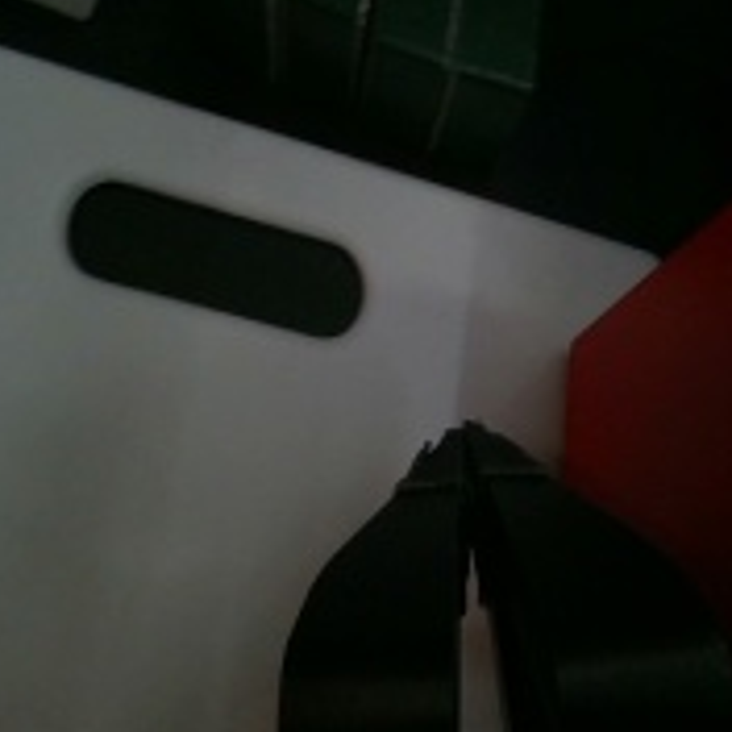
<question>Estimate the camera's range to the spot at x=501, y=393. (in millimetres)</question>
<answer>about 197 millimetres</answer>
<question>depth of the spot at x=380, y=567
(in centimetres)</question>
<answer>about 8.7 centimetres</answer>
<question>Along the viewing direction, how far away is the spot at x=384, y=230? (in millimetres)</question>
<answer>about 198 millimetres</answer>
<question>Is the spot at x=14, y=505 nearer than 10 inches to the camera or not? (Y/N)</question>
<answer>Y</answer>
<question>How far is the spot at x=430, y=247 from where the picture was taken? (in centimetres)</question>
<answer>about 19.9 centimetres</answer>
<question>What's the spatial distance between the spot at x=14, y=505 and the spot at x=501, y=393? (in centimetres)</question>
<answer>about 13.5 centimetres</answer>
